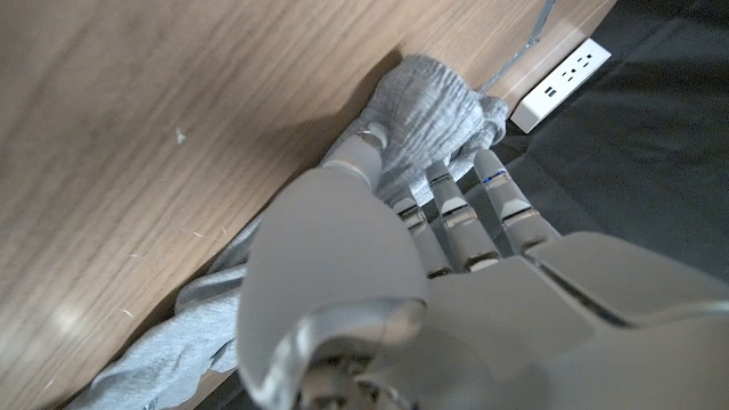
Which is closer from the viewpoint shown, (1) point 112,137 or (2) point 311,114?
(1) point 112,137

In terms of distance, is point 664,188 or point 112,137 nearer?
point 112,137

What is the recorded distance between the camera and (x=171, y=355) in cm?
18.5

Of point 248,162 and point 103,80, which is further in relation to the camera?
point 248,162

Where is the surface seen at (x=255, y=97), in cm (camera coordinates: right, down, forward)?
(-4.3, -4.4, 10.0)

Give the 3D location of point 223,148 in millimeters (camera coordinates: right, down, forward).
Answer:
(-61, -27, 108)

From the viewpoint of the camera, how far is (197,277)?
0.542 feet

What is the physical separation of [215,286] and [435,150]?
6.25 inches

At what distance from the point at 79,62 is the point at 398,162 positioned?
0.378 feet

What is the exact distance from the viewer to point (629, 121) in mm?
468

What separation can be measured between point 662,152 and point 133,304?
0.738 meters

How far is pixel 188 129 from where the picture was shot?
0.092 m

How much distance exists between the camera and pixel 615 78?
486 mm

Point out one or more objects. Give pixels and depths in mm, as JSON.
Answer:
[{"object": "white power strip", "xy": [564, 79], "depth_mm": 443}, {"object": "bunched gray cloth", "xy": [428, 97], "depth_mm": 124}]

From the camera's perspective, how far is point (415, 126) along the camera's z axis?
129 mm

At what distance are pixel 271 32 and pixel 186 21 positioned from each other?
0.025m

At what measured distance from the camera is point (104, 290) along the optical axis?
125 mm

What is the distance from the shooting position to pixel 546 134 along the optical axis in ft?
1.681
